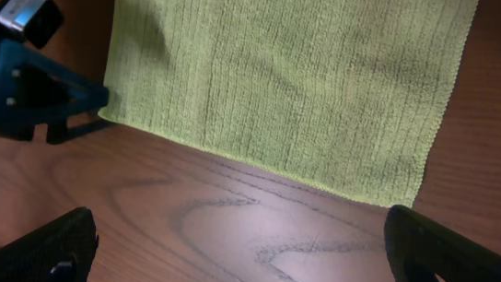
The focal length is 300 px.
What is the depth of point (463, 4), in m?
0.181
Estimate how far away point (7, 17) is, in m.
0.247
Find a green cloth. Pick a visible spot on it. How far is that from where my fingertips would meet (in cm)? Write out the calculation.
Where the fingertips would meet: pixel (235, 229), depth ~ 9.5 cm
Green cloth: pixel (286, 52), depth ~ 23.4 cm
Forward = object depth - fingertip depth = 23.4 - 9.5 = 13.9 cm
Right of the fingertips ~ 4.0 cm
Down from the fingertips ~ -8.7 cm
Straight-line distance = sqrt(forward**2 + right**2 + down**2) = sqrt(13.9**2 + 4.0**2 + (-8.7)**2) = 16.9 cm
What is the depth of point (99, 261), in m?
0.356
